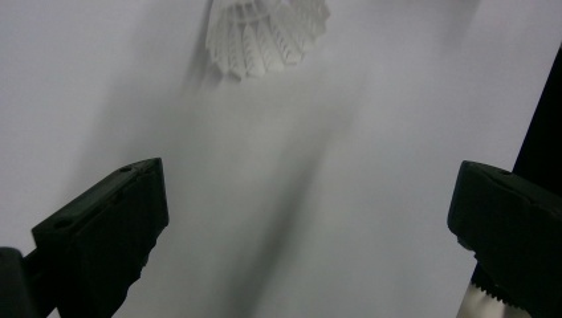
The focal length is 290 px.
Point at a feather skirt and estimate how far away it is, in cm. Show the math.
Position in the image: (265, 31)
Edges: (204, 40), (316, 40)
Span in pixels = 316 - 204 = 112 px
Actual span ≈ 6.9 cm
Distance from the camera = focal length * actual span / span in pixels = 290 * 6.9 / 112 = 17.9 cm
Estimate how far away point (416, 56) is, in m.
0.18
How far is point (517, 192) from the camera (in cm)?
6.7
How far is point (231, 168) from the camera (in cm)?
17.5
